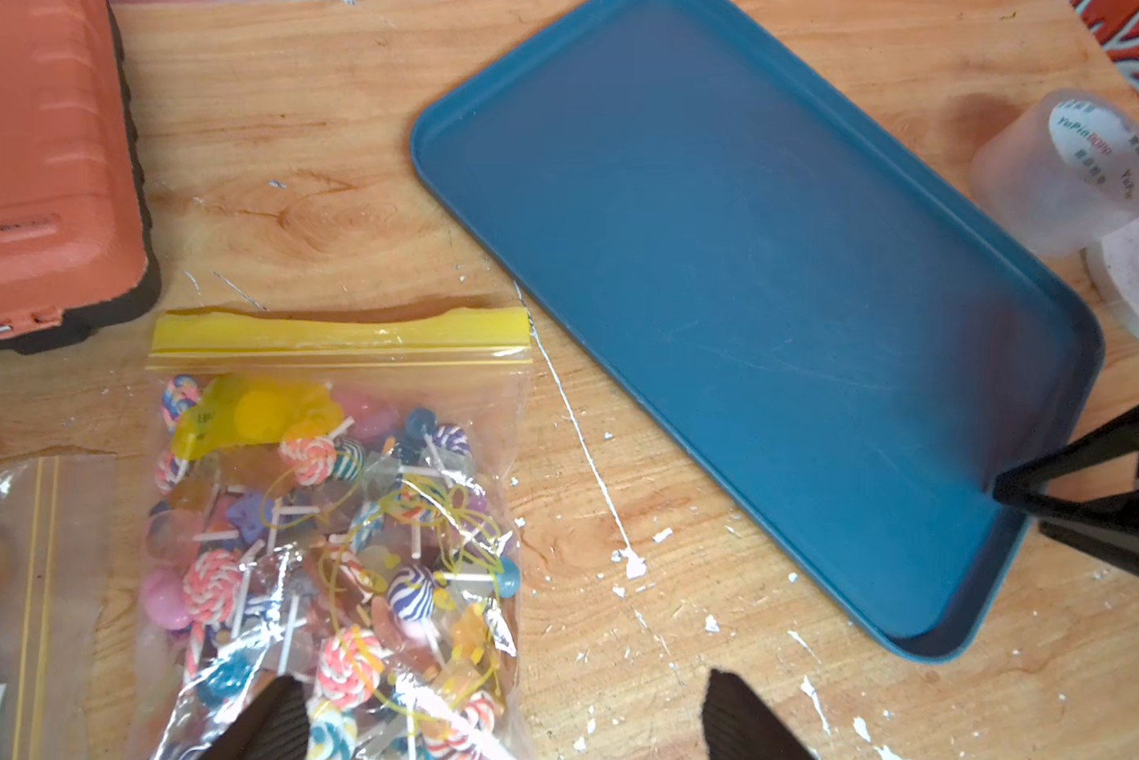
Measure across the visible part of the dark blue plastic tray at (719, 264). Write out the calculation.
Real size ≈ 39.2 cm
Opposite edges: (541, 31), (1029, 520)
Size in pixels = √((1029 - 541)² + (520 - 31)²) = 691 px
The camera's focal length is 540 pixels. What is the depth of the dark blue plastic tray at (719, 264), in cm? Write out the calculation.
Depth = focal length × real size / size in pixels = 540 × 39.2 / 691 = 30.6 cm
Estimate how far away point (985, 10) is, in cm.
45.4
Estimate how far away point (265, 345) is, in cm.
25.1
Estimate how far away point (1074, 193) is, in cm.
34.8
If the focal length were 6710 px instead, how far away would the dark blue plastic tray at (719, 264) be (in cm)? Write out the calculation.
Depth = focal length × real size / size in pixels = 6710 × 39.2 / 691 = 380.7 cm
